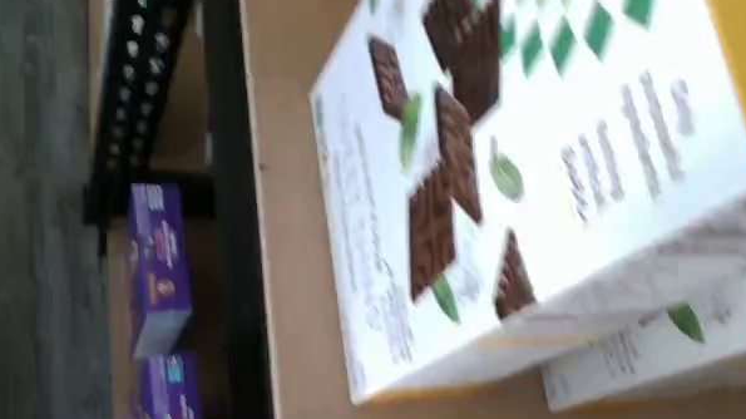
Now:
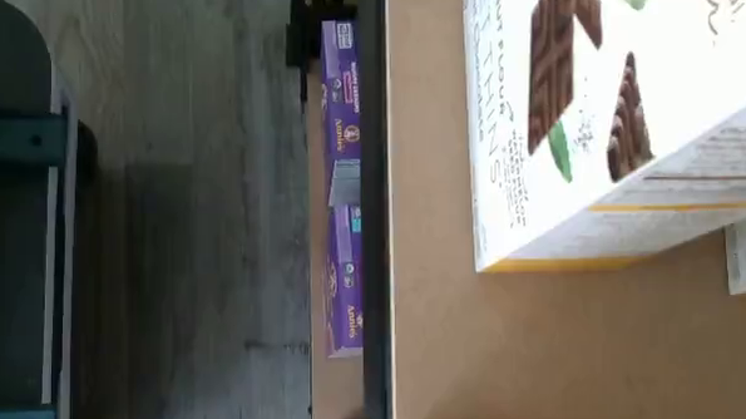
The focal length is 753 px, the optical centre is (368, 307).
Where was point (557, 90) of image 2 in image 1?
[439, 255]
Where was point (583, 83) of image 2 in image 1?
[465, 249]
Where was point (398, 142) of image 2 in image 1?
[278, 294]
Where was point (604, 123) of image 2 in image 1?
[488, 278]
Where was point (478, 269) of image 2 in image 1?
[354, 400]
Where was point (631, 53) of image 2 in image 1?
[511, 228]
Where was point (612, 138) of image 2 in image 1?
[498, 290]
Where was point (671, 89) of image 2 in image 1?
[547, 256]
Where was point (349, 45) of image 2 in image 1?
[160, 206]
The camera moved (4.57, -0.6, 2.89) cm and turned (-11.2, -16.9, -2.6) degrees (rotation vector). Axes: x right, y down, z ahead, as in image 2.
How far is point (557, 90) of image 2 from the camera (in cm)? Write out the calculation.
In image 1: (439, 255)
Lens distortion: small
Corrected for the turn = (439, 255) rotated by (11.2, 16.9, 2.6) degrees = (690, 101)
Shift in x = 690 - 557 = 133 px
Pixels from centre = 690 - 368 = 322 px
Depth = (focal length * move right - pixels from centre * move ahead) / shift = (753 * 4.57 - 322 * 2.89) / 133 = (3441.21 - 930.58) / 133 = 2510.63 / 133 = 18.9 cm
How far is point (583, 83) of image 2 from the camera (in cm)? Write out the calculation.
In image 1: (465, 249)
Lens distortion: small
Corrected for the turn = (465, 249) rotated by (11.2, 16.9, 2.6) degrees = (723, 94)
Shift in x = 723 - 583 = 140 px
Pixels from centre = 723 - 368 = 355 px
Depth = (focal length * move right - pixels from centre * move ahead) / shift = (753 * 4.57 - 355 * 2.89) / 140 = (3441.21 - 1025.95) / 140 = 2415.26 / 140 = 17.3 cm
